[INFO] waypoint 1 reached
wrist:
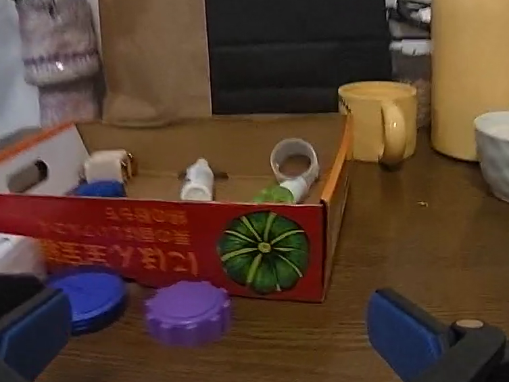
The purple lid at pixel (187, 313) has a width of 5.3 cm.
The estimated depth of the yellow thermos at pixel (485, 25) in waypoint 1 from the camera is 46.9 cm.
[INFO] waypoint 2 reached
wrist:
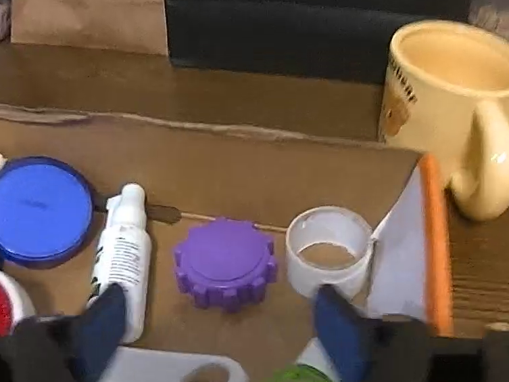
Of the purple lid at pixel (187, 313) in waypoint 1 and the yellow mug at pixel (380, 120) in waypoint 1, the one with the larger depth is the yellow mug.
